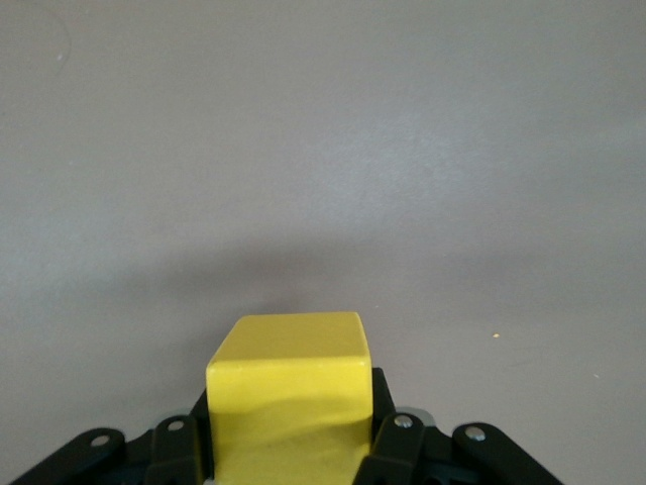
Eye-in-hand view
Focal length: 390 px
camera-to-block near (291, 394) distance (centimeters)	12
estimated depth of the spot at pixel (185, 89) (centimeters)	27
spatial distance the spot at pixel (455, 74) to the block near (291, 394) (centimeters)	25
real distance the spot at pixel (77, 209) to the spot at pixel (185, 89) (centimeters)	12
